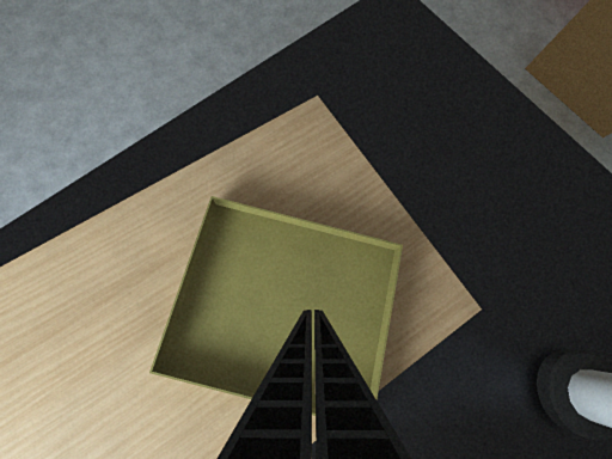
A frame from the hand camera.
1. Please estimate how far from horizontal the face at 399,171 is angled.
0°.
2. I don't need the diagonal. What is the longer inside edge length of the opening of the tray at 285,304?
22.6 centimeters.
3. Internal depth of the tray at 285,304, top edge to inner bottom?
2.3 centimeters.
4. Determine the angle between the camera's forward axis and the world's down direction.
16°.
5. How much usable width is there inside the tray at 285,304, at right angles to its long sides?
19.3 centimeters.
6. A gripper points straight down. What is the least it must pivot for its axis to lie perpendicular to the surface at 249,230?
0°.
